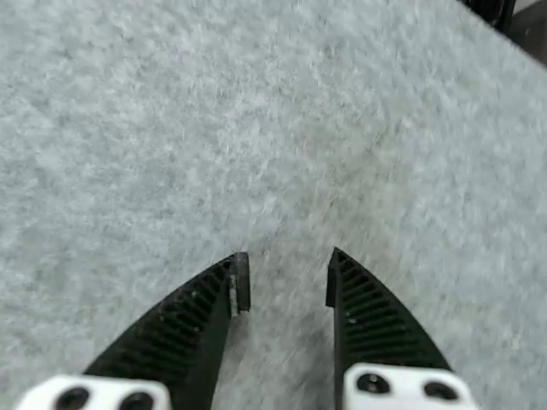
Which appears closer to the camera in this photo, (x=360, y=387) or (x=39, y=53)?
(x=360, y=387)

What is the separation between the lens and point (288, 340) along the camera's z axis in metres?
0.145

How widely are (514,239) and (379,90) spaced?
0.096m

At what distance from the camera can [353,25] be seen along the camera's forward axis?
17.9cm

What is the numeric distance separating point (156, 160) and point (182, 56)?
0.139 ft

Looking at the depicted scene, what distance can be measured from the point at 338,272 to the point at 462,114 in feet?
0.391

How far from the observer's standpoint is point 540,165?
0.197 m

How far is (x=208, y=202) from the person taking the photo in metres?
0.145

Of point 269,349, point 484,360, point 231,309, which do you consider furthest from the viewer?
point 484,360

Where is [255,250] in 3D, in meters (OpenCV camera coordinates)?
(-0.003, 0.019, 0.148)

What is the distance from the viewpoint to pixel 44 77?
133 millimetres

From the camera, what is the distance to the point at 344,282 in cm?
11.8

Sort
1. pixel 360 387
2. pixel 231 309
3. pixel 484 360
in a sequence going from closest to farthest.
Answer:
pixel 360 387 → pixel 231 309 → pixel 484 360

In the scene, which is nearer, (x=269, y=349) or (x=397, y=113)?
(x=269, y=349)

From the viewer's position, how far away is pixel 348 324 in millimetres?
97

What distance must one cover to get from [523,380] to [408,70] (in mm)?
152

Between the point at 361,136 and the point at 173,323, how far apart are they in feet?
0.379

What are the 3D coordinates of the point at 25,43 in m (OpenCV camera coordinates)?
(-0.081, -0.054, 0.132)

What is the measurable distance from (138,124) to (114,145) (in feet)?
0.038

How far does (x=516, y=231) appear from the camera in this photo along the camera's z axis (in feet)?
0.611

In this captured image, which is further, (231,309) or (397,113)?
(397,113)

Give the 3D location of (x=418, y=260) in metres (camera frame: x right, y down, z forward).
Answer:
(0.067, 0.026, 0.169)

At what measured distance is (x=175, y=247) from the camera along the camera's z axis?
0.139 m
